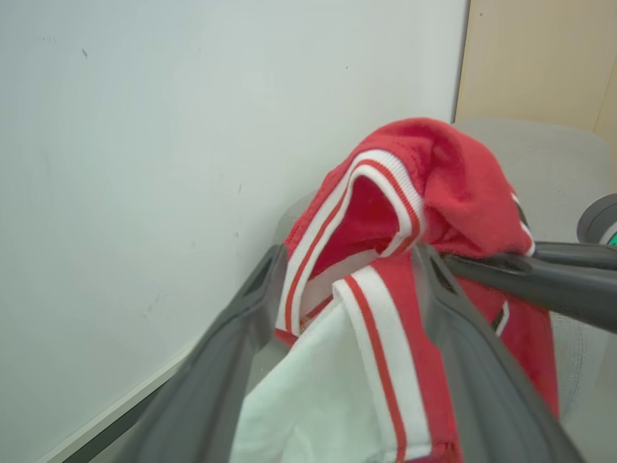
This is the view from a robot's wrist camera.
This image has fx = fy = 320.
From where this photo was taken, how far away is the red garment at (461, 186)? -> It's about 13 cm away.
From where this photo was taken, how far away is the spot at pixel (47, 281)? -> It's about 44 cm away.
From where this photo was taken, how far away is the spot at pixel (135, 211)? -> It's about 51 cm away.
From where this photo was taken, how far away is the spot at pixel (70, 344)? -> It's about 48 cm away.
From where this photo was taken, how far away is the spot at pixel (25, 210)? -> It's about 41 cm away.
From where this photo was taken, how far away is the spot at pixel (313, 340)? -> It's about 13 cm away.
